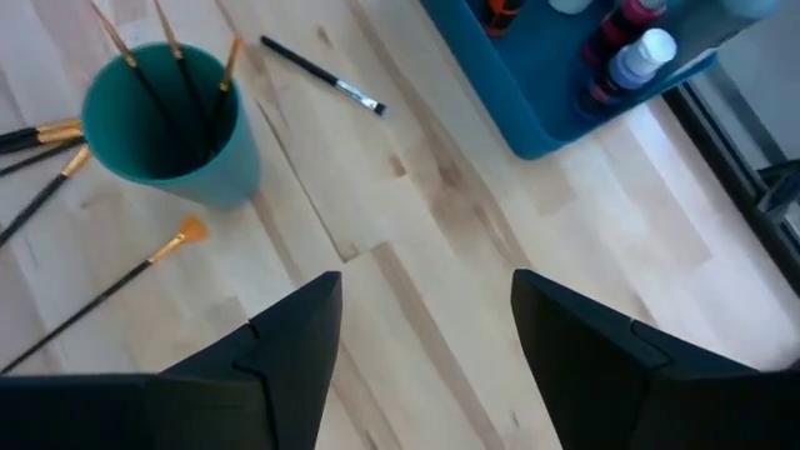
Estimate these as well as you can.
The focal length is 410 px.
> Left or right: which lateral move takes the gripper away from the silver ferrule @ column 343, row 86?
Right.
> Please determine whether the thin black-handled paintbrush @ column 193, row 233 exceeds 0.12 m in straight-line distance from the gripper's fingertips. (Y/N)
Y.
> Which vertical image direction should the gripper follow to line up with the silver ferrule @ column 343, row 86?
Up.
